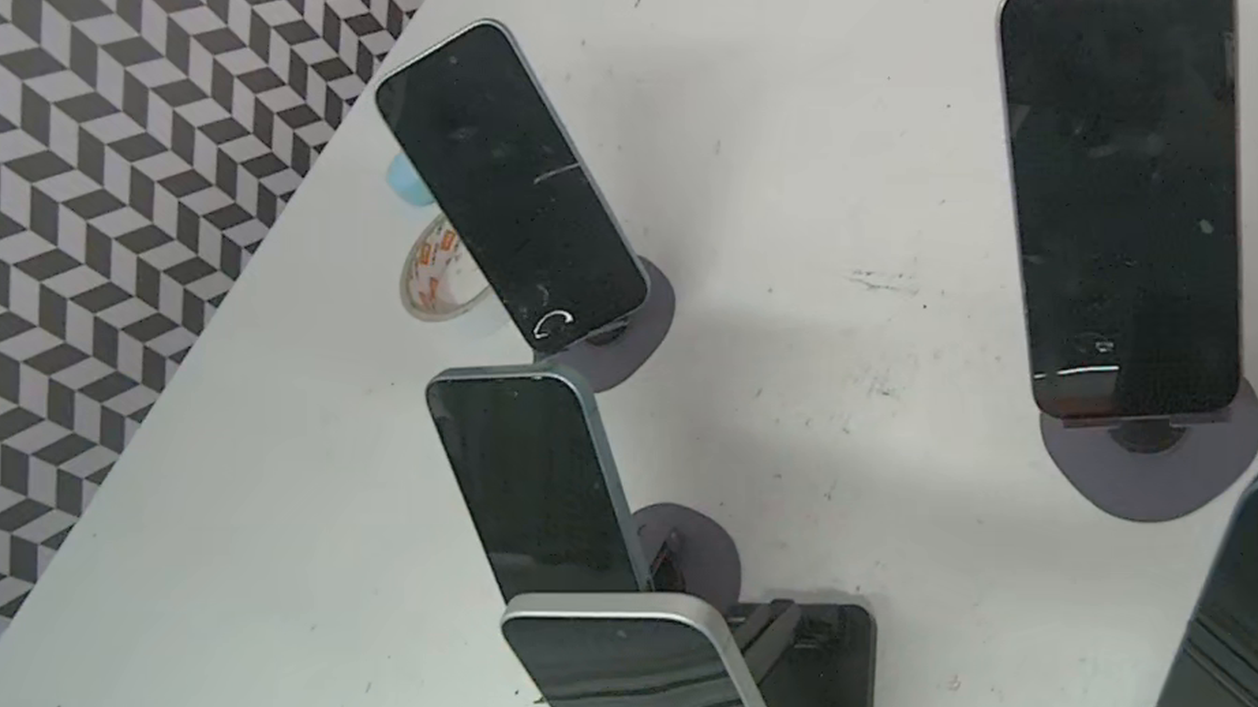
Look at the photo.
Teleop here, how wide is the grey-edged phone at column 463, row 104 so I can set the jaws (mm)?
About 69 mm

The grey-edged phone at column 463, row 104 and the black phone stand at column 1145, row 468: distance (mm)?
About 332 mm

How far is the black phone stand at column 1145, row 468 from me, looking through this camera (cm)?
About 37.5 cm

